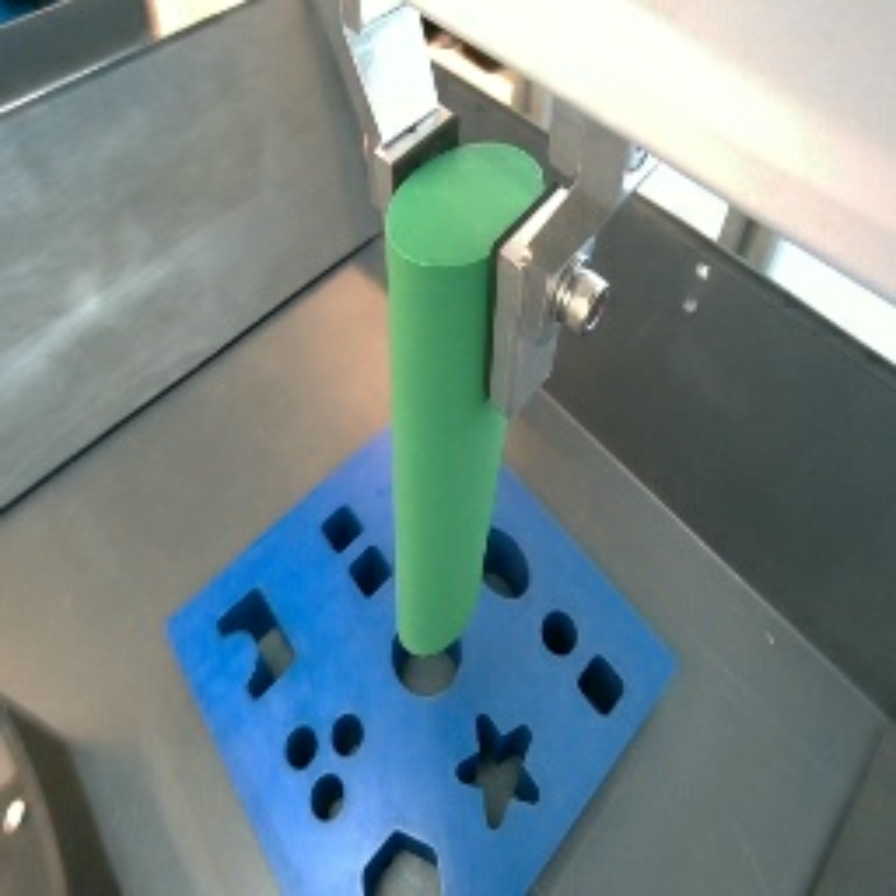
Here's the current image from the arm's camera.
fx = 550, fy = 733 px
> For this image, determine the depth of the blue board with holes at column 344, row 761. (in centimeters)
Approx. 30.6 cm
